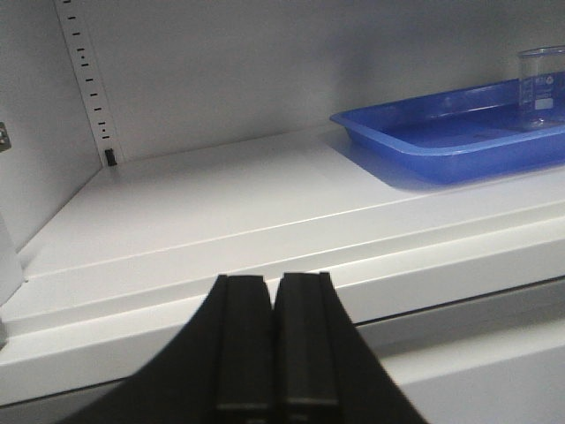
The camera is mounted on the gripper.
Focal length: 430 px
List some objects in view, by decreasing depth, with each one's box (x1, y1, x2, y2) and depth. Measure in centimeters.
- blue plastic tray: [330, 80, 565, 184], 46.2 cm
- clear glass beaker: [518, 45, 565, 131], 42.0 cm

